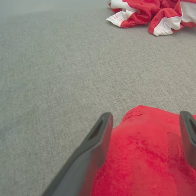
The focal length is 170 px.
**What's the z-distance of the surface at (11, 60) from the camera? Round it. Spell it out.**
Twenty-seven centimetres.

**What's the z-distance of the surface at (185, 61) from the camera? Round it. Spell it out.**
Twenty-three centimetres.

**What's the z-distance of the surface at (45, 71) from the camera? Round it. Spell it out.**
Twenty-five centimetres.

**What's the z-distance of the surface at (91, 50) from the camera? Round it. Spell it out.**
Twenty-seven centimetres.

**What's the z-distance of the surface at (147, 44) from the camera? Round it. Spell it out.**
Twenty-seven centimetres.

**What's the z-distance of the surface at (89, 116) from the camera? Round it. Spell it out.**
Eighteen centimetres.

